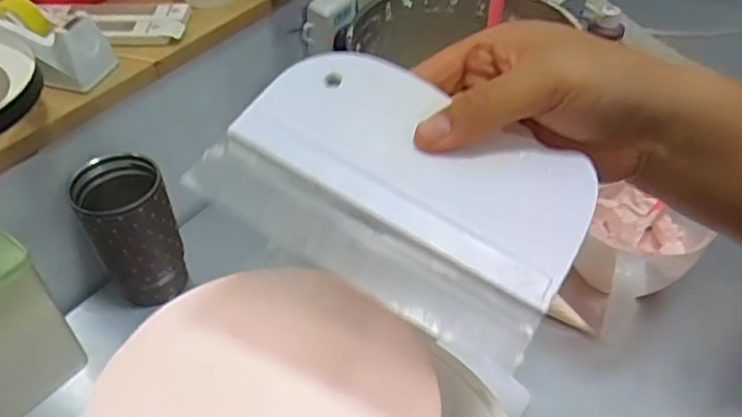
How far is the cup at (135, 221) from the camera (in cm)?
63.8
